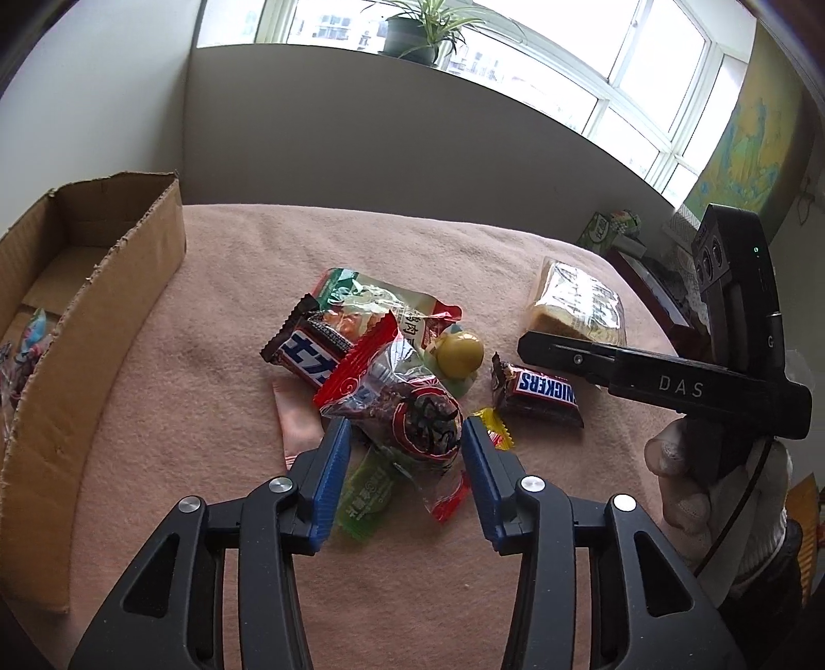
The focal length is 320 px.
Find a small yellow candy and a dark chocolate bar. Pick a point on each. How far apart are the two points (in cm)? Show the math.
Small yellow candy: pixel (459, 354), depth ≈ 17.9 cm
Dark chocolate bar: pixel (528, 391), depth ≈ 17.7 cm
Gap in the image plane ≈ 4.8 cm
Depth gap = 17.9 - 17.7 = 0.2 cm
Distance = √(gap in the image plane² + depth gap²) = √(4.8² + 0.2²) = 4.8 cm
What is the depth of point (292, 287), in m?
0.199
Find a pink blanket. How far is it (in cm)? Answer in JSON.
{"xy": [425, 596], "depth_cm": 10.6}
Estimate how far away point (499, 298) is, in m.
0.257
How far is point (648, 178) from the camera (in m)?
1.460
